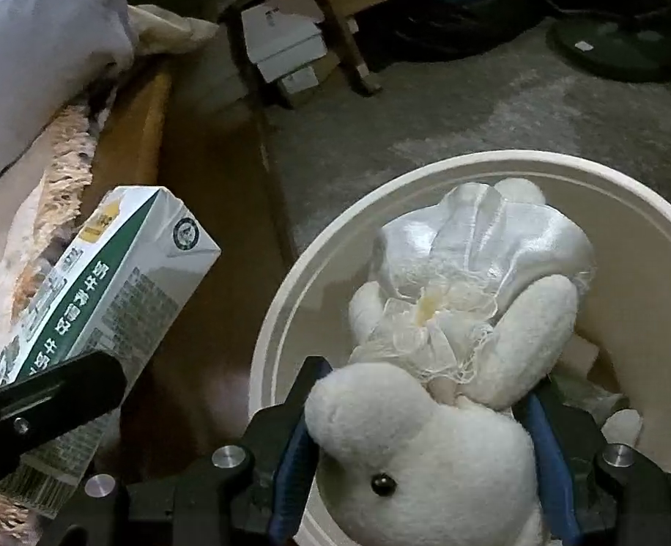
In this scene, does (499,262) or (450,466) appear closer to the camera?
(450,466)

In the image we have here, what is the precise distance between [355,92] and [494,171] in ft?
2.670

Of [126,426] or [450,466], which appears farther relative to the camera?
[126,426]

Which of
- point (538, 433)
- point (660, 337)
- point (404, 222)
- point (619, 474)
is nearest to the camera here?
point (619, 474)

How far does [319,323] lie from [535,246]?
20.3 centimetres

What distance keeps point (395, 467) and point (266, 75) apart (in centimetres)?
103.5

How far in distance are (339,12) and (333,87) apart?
0.223 metres

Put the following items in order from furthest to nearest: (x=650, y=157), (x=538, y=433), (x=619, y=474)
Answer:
(x=650, y=157) → (x=538, y=433) → (x=619, y=474)

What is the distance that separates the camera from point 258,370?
25.4 cm

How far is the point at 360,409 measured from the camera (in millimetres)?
86

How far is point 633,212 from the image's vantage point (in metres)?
0.213

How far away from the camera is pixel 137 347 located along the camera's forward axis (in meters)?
0.143

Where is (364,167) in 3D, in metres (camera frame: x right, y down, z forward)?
(0.053, -0.201, 0.848)

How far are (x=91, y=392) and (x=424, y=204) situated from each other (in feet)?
0.739

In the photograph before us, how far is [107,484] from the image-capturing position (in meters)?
0.074

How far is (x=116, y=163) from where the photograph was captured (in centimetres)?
30.3

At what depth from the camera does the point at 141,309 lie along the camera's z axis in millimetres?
142

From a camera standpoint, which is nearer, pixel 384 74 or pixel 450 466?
pixel 450 466

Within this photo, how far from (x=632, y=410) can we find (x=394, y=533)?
0.338 metres

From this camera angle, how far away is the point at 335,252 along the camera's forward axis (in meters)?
0.288

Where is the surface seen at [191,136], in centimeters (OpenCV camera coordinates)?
(-14.3, -12.8, 40.9)

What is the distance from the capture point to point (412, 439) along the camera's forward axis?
3.27 inches

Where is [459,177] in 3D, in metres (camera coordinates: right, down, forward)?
(0.076, -0.059, 0.270)
